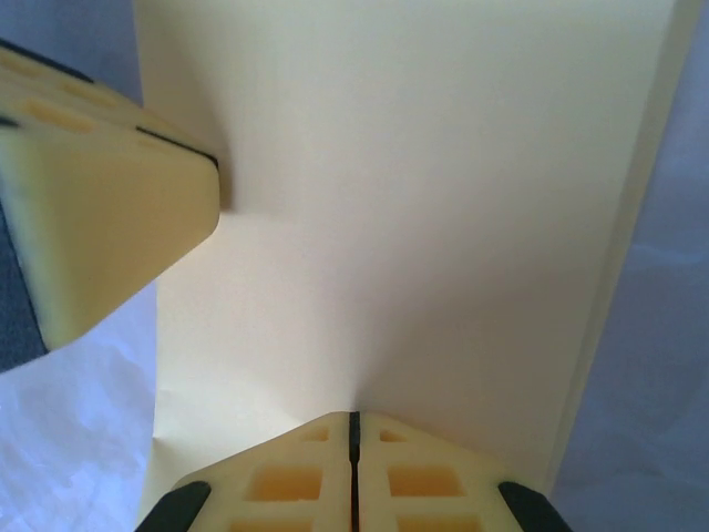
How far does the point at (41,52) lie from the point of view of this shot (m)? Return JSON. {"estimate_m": 0.114}
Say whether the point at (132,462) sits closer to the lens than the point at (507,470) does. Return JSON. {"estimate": false}
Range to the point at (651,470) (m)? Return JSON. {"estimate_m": 0.069}
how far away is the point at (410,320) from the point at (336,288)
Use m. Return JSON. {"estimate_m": 0.017}
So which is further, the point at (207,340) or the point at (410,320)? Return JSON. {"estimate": "point at (207,340)"}
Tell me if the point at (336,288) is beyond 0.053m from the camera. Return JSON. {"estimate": true}
